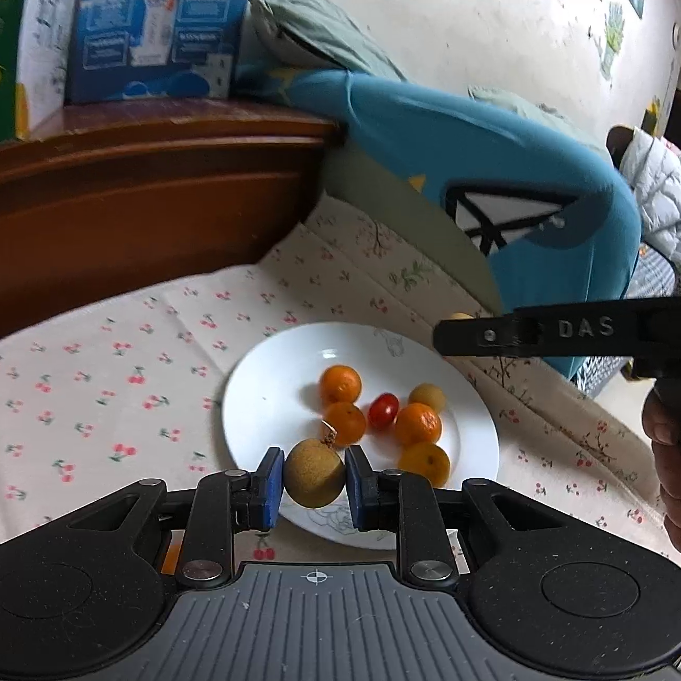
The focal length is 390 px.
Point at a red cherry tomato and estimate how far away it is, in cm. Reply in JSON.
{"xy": [383, 409], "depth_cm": 27.1}
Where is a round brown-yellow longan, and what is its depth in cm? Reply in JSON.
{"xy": [315, 484], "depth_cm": 13.6}
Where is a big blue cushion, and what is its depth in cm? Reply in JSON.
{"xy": [500, 173], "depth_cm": 24.1}
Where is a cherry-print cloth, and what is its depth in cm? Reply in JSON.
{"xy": [55, 393], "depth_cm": 24.0}
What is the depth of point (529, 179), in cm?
22.5
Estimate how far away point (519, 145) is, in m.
0.222
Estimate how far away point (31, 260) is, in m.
0.266
